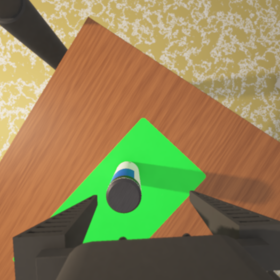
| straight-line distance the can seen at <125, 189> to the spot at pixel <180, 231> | 9.6 inches. |
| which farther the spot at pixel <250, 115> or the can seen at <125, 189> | The spot at pixel <250, 115>. |
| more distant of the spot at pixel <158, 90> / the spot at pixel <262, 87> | The spot at pixel <262, 87>. |
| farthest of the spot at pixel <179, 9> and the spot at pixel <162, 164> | The spot at pixel <179, 9>. |
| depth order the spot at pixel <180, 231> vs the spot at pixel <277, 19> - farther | The spot at pixel <277, 19>. |
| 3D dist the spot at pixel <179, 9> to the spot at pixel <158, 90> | 48.3 inches. |
